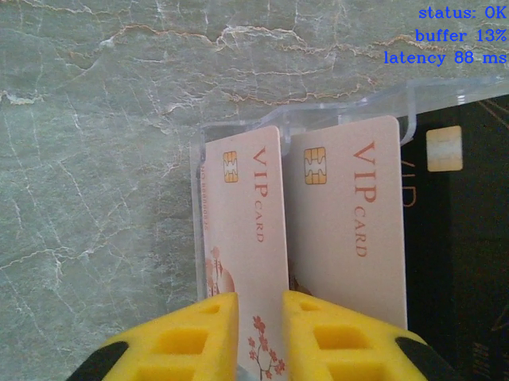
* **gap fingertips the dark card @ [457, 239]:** 5.6 centimeters
